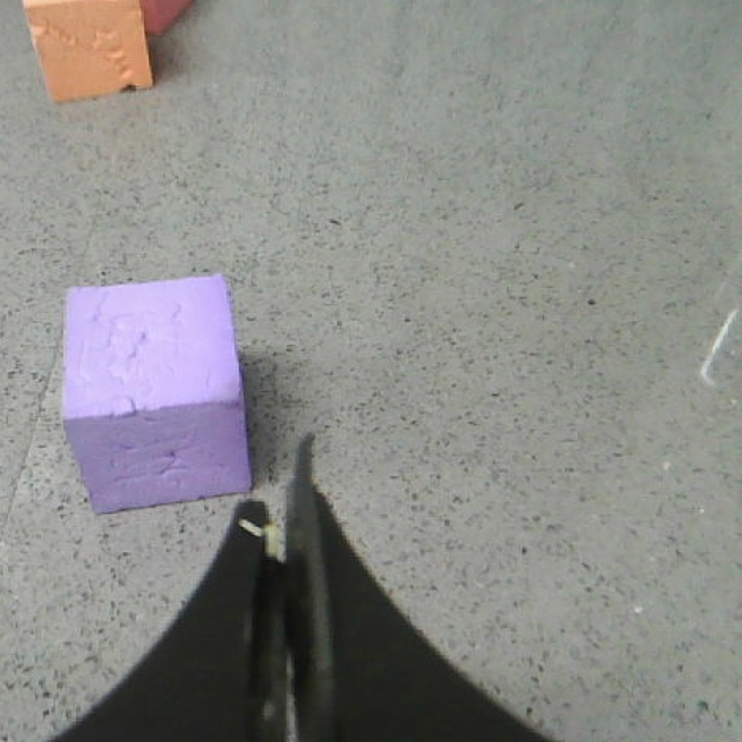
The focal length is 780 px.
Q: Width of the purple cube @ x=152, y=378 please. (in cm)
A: 5.7 centimeters.
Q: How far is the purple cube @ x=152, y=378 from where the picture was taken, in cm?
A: 25.6 centimeters.
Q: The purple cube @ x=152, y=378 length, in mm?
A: 80 millimeters.
